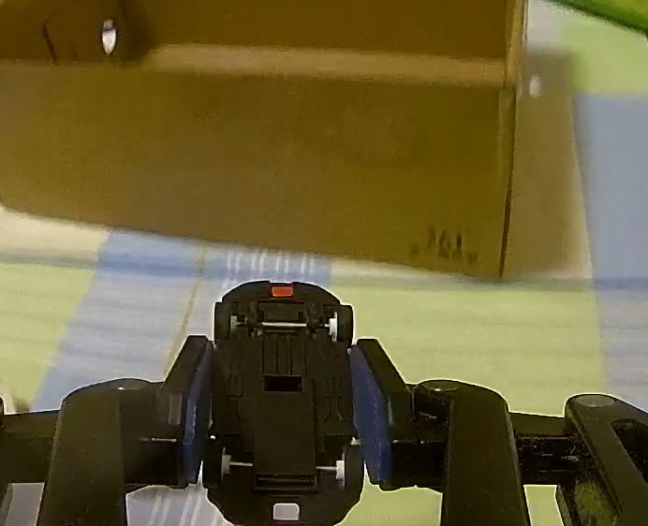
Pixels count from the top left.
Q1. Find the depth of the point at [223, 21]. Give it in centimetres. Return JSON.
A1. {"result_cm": 52.8}

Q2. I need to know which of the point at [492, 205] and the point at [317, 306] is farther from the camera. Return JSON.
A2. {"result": "point at [492, 205]"}

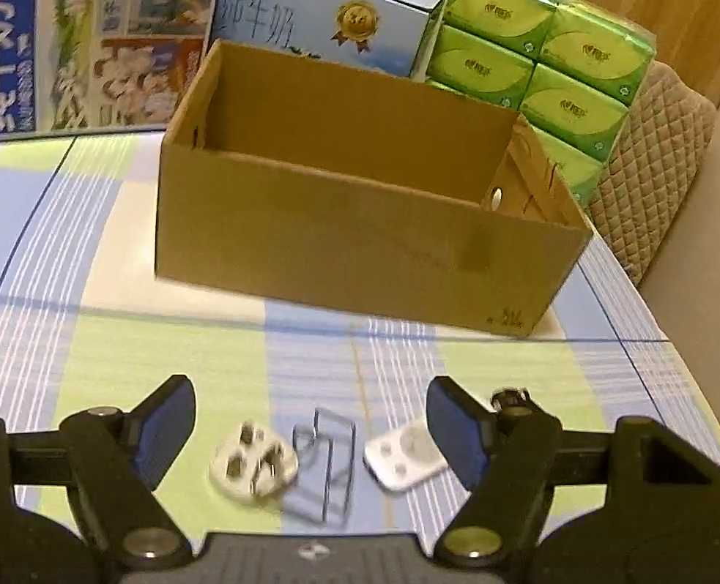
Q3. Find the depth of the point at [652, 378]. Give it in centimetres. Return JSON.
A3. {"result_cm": 49.4}

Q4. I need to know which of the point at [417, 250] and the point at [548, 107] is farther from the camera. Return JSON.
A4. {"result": "point at [548, 107]"}

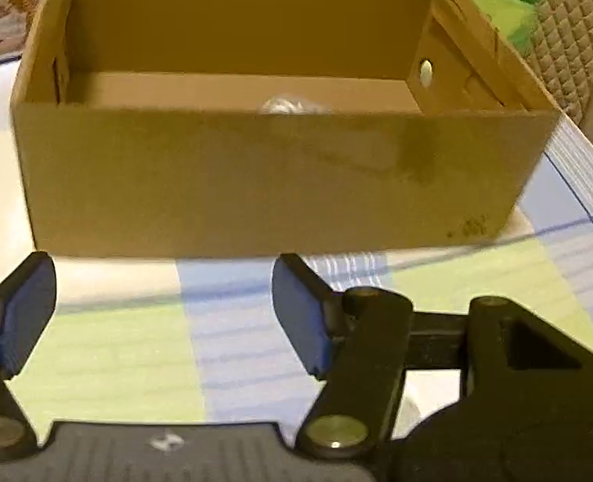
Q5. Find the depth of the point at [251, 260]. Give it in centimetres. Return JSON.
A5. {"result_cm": 38.8}

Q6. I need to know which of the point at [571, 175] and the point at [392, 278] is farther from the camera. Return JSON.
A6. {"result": "point at [571, 175]"}

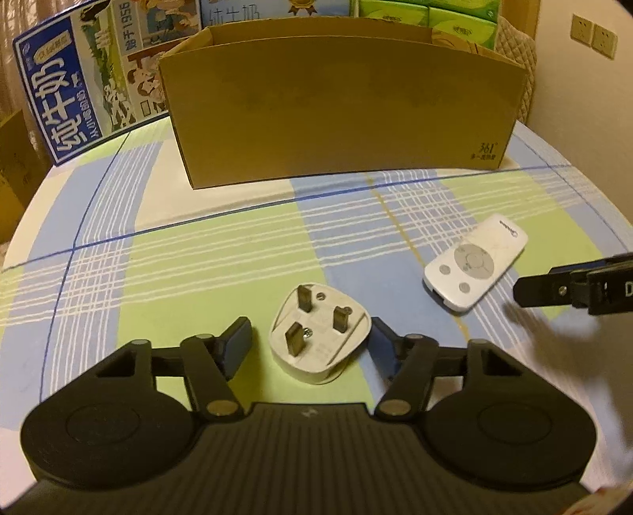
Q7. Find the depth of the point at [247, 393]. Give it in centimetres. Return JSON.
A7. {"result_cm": 13.9}

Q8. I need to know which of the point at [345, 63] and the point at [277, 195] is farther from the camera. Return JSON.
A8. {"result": "point at [277, 195]"}

